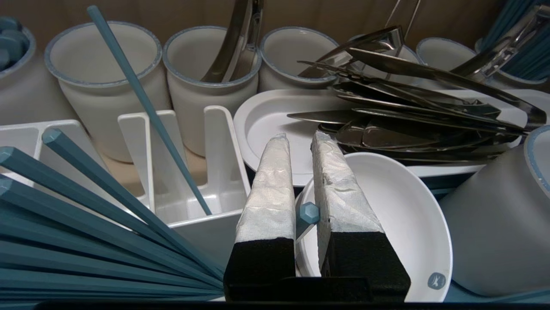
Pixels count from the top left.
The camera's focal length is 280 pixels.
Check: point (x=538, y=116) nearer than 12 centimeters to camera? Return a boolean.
False

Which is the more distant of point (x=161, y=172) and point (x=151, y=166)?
Point (x=161, y=172) is farther.

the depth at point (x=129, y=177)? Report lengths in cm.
Estimated at 33.5 centimeters.

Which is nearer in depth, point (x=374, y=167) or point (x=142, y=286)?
Point (x=142, y=286) sits closer.

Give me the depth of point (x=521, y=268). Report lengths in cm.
Approximately 20.9 centimeters.

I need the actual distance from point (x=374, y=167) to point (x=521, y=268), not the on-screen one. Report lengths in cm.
Around 13.5 centimeters, point to point.

